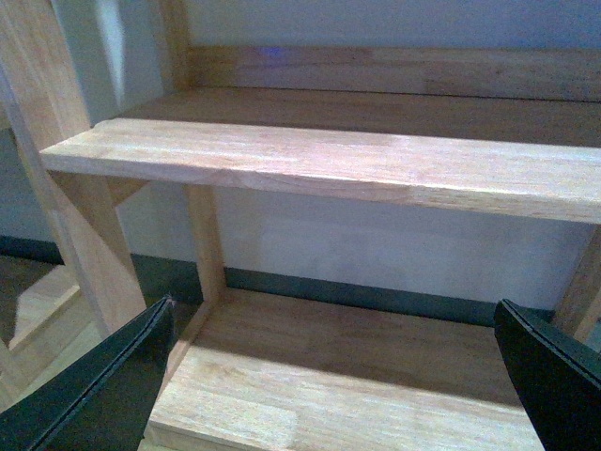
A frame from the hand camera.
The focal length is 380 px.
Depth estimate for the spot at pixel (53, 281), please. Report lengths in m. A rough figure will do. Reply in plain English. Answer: Close to 0.80 m.
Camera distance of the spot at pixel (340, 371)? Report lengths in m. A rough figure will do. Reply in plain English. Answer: 0.60 m or so.
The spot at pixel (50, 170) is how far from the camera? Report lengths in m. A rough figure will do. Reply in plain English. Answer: Its depth is about 0.32 m.
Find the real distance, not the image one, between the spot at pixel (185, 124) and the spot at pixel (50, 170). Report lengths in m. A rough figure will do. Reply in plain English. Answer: About 0.13 m apart.
